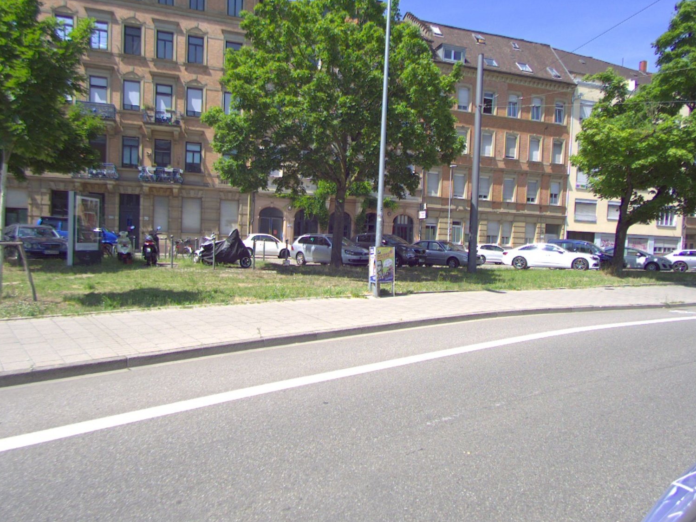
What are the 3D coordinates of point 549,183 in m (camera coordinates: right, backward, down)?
(16.80, -39.90, -6.29)

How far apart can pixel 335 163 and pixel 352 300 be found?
37.3ft

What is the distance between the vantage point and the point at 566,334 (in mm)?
8694

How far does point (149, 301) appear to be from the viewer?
8920 mm

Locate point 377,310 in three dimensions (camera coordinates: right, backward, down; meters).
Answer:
(0.60, -9.74, 0.99)

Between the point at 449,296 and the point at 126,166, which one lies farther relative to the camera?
the point at 126,166

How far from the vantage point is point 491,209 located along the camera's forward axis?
125 feet

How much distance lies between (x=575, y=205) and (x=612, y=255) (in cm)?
1650

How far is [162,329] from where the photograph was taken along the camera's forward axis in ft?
22.7

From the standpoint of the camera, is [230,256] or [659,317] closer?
[659,317]

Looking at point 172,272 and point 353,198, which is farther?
point 353,198

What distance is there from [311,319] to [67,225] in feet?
33.4

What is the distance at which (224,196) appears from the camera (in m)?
30.9

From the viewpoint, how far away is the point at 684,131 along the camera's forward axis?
61.2 ft

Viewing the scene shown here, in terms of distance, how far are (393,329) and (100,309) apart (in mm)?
5337

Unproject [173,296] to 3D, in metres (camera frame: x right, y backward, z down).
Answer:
(-3.77, -9.71, 0.74)

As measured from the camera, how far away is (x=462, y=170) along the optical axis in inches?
1460

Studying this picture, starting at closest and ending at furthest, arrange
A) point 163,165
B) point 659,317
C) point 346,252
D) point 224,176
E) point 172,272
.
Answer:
point 659,317 → point 172,272 → point 224,176 → point 346,252 → point 163,165

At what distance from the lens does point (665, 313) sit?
12.6 m

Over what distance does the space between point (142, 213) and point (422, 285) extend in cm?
2183

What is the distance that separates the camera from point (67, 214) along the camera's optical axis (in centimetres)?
1405

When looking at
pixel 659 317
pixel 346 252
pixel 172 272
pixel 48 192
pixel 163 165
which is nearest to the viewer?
pixel 659 317

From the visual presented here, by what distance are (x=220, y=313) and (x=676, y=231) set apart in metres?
49.3
